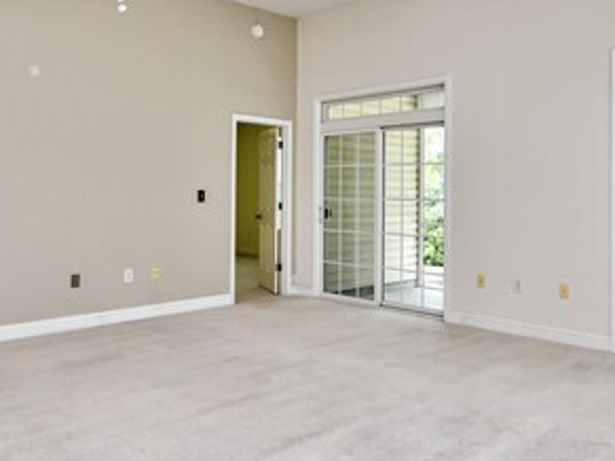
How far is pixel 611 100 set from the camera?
15.3 feet

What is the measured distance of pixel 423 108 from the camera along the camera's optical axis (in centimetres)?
606

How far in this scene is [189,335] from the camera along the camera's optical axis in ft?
17.3

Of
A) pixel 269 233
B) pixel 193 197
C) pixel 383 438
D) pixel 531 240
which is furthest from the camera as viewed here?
pixel 269 233

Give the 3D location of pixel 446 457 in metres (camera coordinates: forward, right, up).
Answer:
(2.90, 0.64, -1.04)

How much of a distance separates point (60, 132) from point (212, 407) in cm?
304

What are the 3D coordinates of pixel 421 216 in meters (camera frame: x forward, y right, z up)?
(6.18, 1.15, 0.15)

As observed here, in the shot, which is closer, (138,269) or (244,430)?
(244,430)

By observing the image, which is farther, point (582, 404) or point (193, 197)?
point (193, 197)

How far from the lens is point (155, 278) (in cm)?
608

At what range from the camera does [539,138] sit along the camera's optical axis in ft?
16.7

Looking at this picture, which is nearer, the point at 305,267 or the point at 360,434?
the point at 360,434

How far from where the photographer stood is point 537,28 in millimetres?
5050

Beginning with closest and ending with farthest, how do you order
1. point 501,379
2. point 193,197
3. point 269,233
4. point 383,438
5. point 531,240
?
point 383,438 < point 501,379 < point 531,240 < point 193,197 < point 269,233

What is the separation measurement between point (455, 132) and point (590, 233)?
1.53m

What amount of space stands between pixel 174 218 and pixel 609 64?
4.12 m

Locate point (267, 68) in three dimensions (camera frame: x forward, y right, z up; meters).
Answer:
(6.93, -0.45, 1.84)

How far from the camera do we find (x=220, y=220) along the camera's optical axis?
6.56m

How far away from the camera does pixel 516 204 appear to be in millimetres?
5266

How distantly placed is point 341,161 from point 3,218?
3.47 meters

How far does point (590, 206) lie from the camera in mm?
4801

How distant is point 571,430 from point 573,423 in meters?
0.10

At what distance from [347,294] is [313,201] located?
44.3 inches
